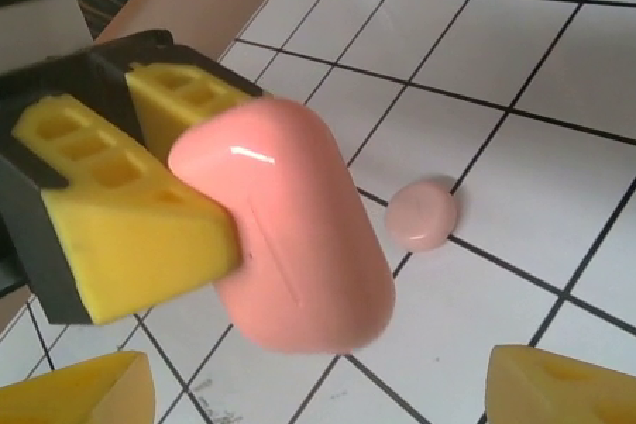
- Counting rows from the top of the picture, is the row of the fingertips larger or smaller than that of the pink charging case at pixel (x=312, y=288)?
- Larger.
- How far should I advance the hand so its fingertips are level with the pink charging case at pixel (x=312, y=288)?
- Approximately 2.4 cm.
